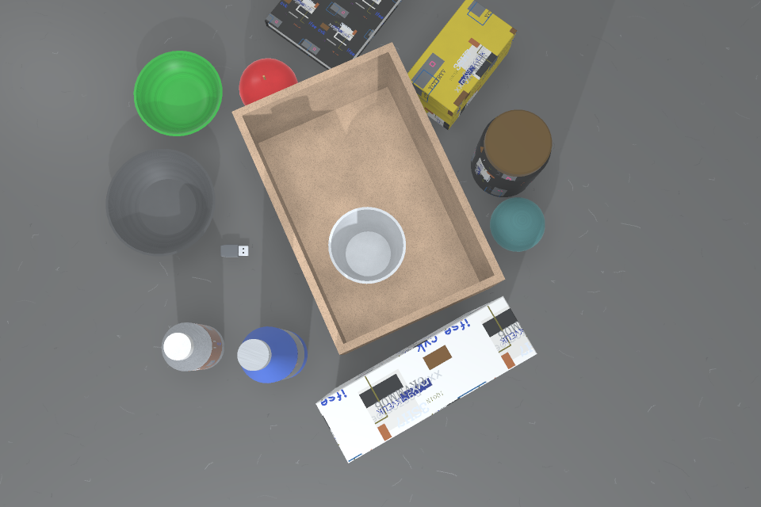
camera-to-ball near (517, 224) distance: 0.916 m
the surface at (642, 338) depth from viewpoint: 0.964 m
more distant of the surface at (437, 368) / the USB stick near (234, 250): The USB stick near (234, 250)
